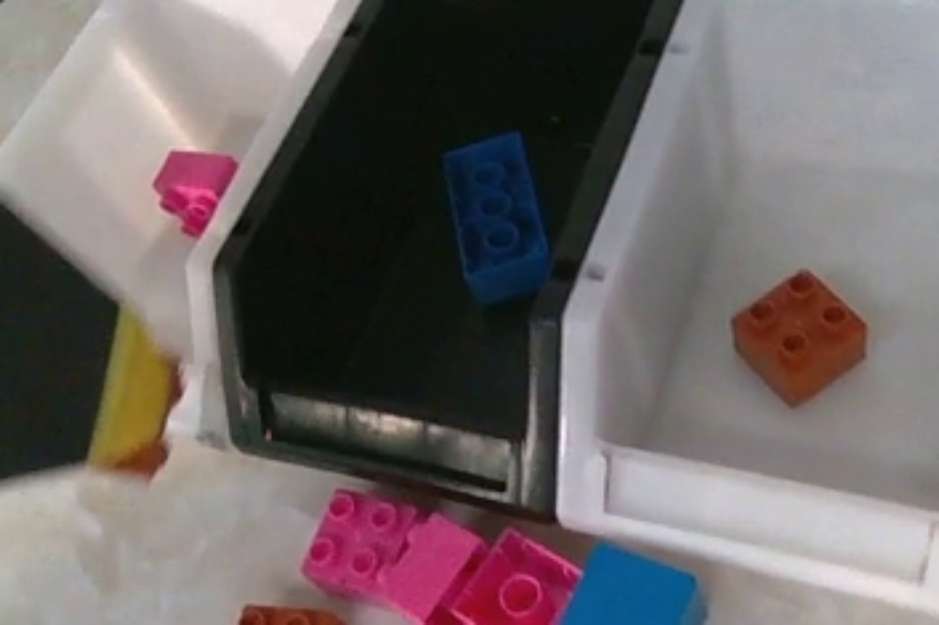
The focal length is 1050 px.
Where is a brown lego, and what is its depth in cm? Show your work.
Position in the image: (796, 339)
Opposite edges: (756, 371), (843, 302)
Size in pixels = √((843 - 756)² + (371 - 302)²) = 111 px
Real size ≈ 3.5 cm
Depth = focal length · real size / size in pixels = 1050 · 3.5 / 111 = 33.1 cm
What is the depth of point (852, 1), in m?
0.325
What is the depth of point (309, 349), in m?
0.372
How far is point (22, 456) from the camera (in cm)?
19.8
